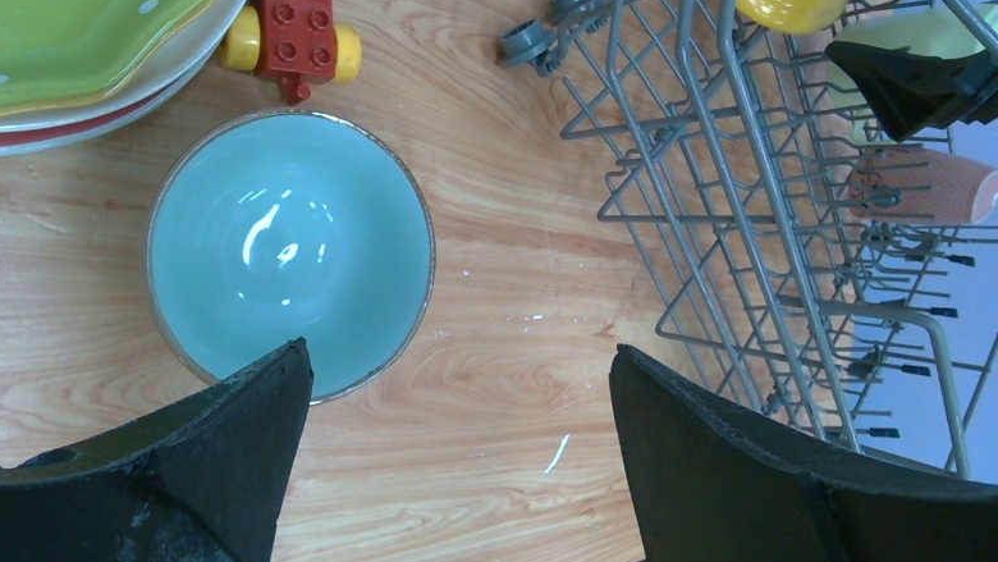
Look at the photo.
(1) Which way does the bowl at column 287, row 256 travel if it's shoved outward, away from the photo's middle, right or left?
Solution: Left.
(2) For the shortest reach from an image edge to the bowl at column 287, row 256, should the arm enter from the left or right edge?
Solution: Left.
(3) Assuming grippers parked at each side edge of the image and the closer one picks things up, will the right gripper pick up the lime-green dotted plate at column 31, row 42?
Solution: No.
